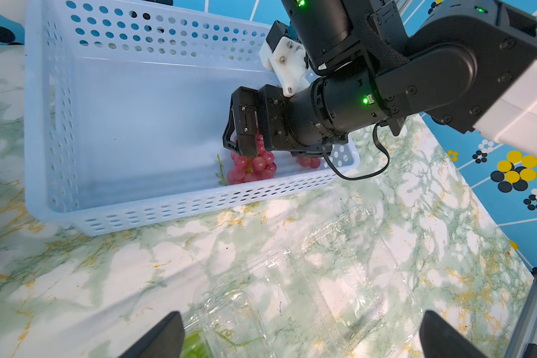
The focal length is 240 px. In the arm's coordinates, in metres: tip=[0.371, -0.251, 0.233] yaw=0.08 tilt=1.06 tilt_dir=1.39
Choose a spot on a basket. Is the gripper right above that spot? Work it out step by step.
Basket: pixel (52, 133)
Spot straight below the gripper: (215, 333)
Offset right in the image ~ -0.178 m
Offset up in the image ~ 0.147 m
Image right, in the arm's axes = (cos(yaw), sin(yaw)) = (cos(0.08), sin(0.08)) = (0.997, 0.080)
Image up, in the arm's axes = (-sin(yaw), cos(yaw)) = (-0.080, 0.997)
Move = offset right * image right + offset up * image up = -0.178 * (0.997, 0.080) + 0.147 * (-0.080, 0.997) = (-0.189, 0.132) m
Goal = tip + move = (0.371, -0.251) + (-0.189, 0.132) = (0.182, -0.119) m
Distance to move = sqrt((-0.189)**2 + 0.132**2) = 0.231 m
Lined up (within 0.02 m)? 0.231 >= 0.02, so no
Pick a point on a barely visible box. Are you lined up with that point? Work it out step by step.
Barely visible box: pixel (239, 320)
Spot straight below the gripper: (215, 333)
Offset right in the image ~ 0.025 m
Offset up in the image ~ 0.012 m
Image right, in the arm's axes = (cos(yaw), sin(yaw)) = (cos(0.08), sin(0.08)) = (0.997, 0.080)
Image up, in the arm's axes = (-sin(yaw), cos(yaw)) = (-0.080, 0.997)
Move = offset right * image right + offset up * image up = 0.025 * (0.997, 0.080) + 0.012 * (-0.080, 0.997) = (0.024, 0.014) m
Goal = tip + move = (0.371, -0.251) + (0.024, 0.014) = (0.395, -0.237) m
Distance to move = sqrt(0.024**2 + 0.014**2) = 0.028 m
Lined up (within 0.02 m)? 0.028 >= 0.02, so no
